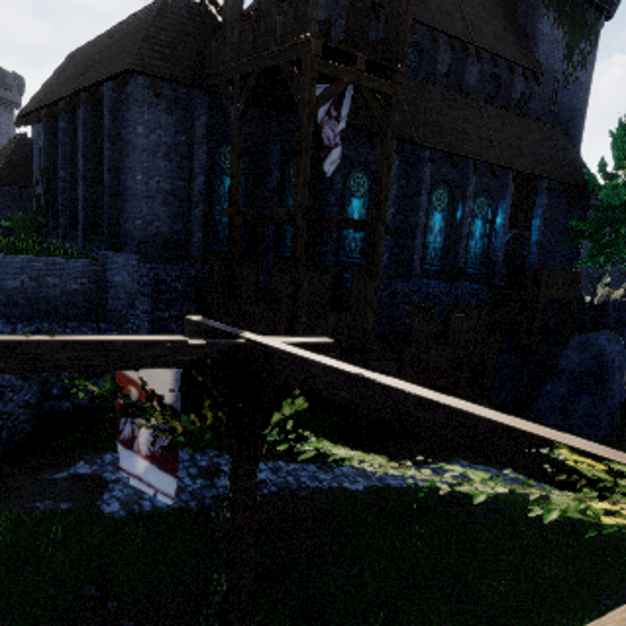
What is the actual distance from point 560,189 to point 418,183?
11.1 m

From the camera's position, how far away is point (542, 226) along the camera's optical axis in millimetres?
34690

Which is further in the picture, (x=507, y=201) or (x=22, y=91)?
(x=22, y=91)

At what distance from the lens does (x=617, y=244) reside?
33.9 metres

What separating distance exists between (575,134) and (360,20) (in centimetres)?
2520

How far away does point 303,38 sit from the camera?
17.7 m

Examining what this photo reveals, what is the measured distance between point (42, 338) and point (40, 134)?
2973 centimetres

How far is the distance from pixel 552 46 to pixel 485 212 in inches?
503

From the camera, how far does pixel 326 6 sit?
96.3 feet

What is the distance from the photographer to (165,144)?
22.9 metres

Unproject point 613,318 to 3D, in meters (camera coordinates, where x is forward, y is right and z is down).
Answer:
(37.00, 18.26, 0.46)

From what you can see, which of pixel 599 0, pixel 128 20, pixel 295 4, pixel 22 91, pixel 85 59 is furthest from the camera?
pixel 22 91

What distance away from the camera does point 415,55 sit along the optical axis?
32.7 metres

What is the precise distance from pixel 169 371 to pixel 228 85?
1566 centimetres

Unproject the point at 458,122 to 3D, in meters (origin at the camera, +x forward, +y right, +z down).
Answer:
(31.27, 7.13, -8.92)

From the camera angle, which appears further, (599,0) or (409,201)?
(599,0)

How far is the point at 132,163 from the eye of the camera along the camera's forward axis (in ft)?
75.1

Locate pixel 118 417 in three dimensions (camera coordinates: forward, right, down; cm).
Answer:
(709, -214, 120)

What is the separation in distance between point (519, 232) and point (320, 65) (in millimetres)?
19645

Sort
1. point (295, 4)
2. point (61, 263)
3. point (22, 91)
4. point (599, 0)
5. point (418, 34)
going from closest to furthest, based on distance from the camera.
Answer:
point (295, 4)
point (61, 263)
point (418, 34)
point (599, 0)
point (22, 91)

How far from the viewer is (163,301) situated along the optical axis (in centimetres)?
2258

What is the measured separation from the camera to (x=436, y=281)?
31159mm

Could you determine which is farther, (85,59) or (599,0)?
(599,0)
